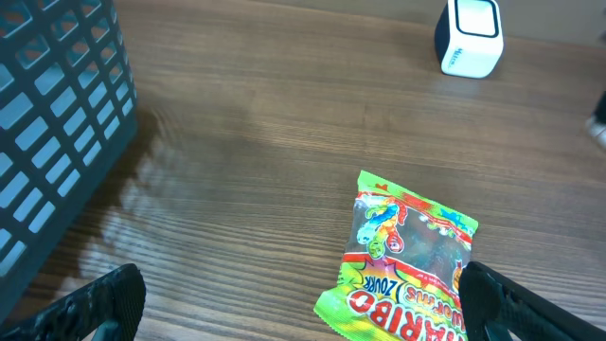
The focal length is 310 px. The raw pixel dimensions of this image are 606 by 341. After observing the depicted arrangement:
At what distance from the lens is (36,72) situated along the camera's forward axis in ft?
0.69

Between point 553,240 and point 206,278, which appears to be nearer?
point 206,278

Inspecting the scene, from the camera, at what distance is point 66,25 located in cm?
24.2

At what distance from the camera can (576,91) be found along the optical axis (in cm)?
53.3

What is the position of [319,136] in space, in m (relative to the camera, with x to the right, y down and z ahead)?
(0.021, -0.045, 0.410)

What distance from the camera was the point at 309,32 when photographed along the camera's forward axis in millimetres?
563

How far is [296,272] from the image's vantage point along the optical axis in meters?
0.30

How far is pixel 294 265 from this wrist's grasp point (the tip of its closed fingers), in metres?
0.22

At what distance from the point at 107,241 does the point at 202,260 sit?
96 millimetres

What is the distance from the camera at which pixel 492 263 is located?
324mm

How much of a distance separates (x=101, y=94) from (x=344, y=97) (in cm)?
31.0

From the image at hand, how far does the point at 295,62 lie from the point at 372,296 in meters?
0.38

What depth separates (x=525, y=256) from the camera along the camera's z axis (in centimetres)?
33.4

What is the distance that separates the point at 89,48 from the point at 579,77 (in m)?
0.76

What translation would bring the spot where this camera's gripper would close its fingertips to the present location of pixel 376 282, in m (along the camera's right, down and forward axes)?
(0.064, 0.063, 0.171)

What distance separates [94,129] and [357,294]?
285 millimetres

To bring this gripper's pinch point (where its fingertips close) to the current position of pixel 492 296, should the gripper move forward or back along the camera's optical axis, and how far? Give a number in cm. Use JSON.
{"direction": "back", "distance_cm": 1.7}

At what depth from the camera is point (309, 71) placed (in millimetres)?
493

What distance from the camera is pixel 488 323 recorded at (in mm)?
80

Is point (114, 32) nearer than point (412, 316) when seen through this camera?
No

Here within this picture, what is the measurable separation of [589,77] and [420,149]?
16.74 inches

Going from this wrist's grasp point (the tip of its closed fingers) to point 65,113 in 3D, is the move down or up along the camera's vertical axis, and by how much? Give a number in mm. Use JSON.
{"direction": "up", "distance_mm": 80}

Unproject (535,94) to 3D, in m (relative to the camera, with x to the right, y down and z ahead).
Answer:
(0.393, -0.130, 0.516)

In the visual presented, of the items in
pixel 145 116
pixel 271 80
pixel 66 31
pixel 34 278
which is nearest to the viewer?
pixel 66 31

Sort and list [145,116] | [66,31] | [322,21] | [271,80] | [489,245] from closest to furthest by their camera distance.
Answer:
[66,31] → [489,245] → [145,116] → [271,80] → [322,21]

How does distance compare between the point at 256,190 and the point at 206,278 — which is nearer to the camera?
the point at 206,278

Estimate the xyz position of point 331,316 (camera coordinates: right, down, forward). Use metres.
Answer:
(0.024, 0.127, 0.267)
